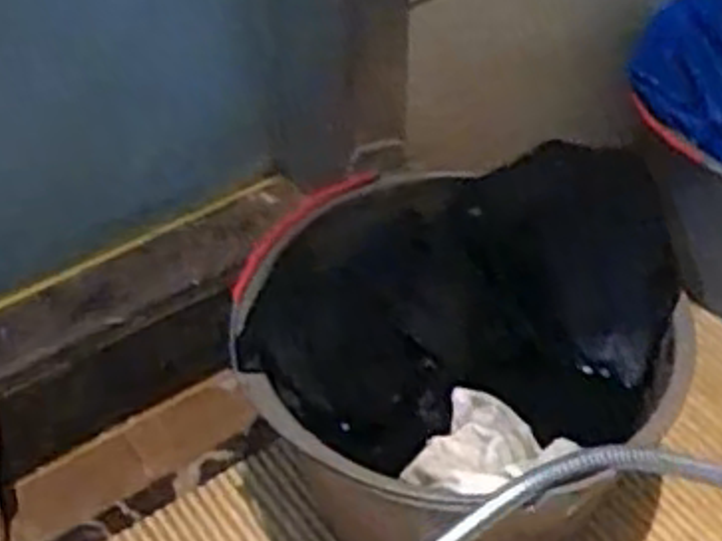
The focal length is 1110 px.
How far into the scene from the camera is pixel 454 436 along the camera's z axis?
2.063 feet

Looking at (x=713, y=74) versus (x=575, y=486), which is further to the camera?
(x=713, y=74)

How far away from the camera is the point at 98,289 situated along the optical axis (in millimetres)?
786

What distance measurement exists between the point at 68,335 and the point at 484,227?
297 mm

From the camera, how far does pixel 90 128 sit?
747 millimetres

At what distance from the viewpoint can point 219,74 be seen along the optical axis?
0.722 meters

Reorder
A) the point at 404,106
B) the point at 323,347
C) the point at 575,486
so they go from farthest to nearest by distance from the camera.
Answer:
the point at 404,106 → the point at 323,347 → the point at 575,486

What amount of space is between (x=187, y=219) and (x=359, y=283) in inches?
7.94

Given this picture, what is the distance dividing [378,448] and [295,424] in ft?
0.158

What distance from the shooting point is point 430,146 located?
0.815m

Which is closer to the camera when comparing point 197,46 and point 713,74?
point 197,46

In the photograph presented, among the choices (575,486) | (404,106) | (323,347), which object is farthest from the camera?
(404,106)

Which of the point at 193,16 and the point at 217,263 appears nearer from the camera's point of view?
the point at 193,16

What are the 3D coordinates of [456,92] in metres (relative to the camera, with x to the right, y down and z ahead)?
(0.070, -0.130, 0.811)

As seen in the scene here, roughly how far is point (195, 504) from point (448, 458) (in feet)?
0.741

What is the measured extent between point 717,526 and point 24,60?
551 mm

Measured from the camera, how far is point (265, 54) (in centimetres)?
71.3

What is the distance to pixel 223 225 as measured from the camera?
0.826 meters

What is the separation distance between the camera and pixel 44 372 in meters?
0.759

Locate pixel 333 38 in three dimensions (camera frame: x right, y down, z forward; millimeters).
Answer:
(-18, -149, 714)

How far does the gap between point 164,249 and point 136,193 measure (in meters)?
0.045

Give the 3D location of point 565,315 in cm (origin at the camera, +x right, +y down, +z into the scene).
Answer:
(12.4, 2.7, 67.1)

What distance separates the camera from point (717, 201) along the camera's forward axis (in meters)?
0.865
